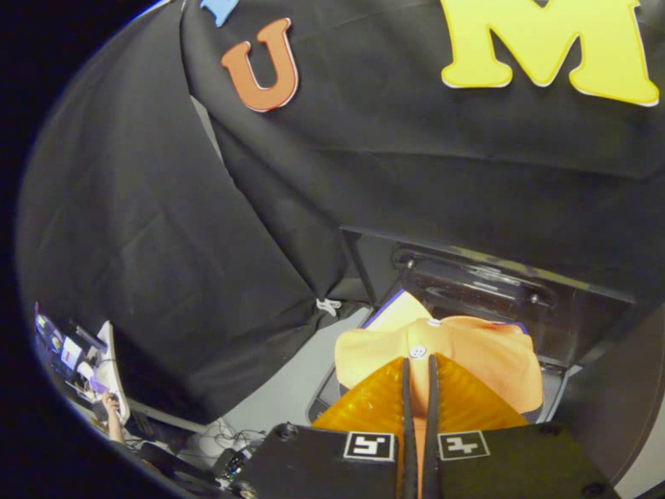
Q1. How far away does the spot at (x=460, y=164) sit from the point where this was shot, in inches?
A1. 19.2 inches

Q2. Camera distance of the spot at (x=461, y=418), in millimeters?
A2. 72 millimeters

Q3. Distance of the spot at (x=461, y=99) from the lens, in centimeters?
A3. 37.4 centimeters

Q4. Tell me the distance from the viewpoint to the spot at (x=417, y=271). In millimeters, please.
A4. 305 millimeters

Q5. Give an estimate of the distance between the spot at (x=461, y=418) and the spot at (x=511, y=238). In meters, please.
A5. 0.633 meters

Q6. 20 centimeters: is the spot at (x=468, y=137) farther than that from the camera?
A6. yes

